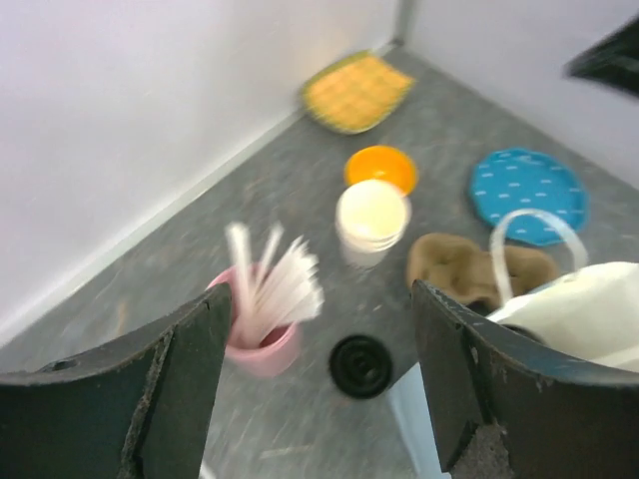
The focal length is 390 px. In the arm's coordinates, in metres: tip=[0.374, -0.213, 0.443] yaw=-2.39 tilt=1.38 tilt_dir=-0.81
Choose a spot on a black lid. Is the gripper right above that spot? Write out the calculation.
Black lid: at (360, 363)
Where the gripper would land: (328, 408)
Error right in the image ≈ 0.044 m
Error up in the image ≈ 0.056 m
Image right, in the arm's axes = (cos(yaw), sin(yaw)) = (cos(-2.39), sin(-2.39)) = (-0.731, -0.683)
Image up, in the arm's axes = (-sin(yaw), cos(yaw)) = (0.683, -0.731)
Move = error right · image right + error up · image up = 0.044 · (-0.731, -0.683) + 0.056 · (0.683, -0.731) = (0.006, -0.071) m
Target = tip + move = (0.374, -0.213) + (0.006, -0.071) = (0.380, -0.284) m
Length of the move = √(0.006² + (-0.071)²) = 0.071 m
Lined up (within 0.02 m)? 0.071 ≥ 0.02, so no
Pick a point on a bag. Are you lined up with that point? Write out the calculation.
Bag: at (584, 314)
Where the gripper would land: (328, 408)
Error right in the image ≈ 0.280 m
Error up in the image ≈ 0.077 m
Image right, in the arm's axes = (cos(yaw), sin(yaw)) = (cos(-2.39), sin(-2.39)) = (-0.731, -0.683)
Image up, in the arm's axes = (-sin(yaw), cos(yaw)) = (0.683, -0.731)
Move = error right · image right + error up · image up = 0.280 · (-0.731, -0.683) + 0.077 · (0.683, -0.731) = (-0.152, -0.248) m
Target = tip + move = (0.374, -0.213) + (-0.152, -0.248) = (0.222, -0.461) m
Length of the move = √((-0.152)² + (-0.248)²) = 0.291 m
Lined up (within 0.02 m)? 0.291 ≥ 0.02, so no
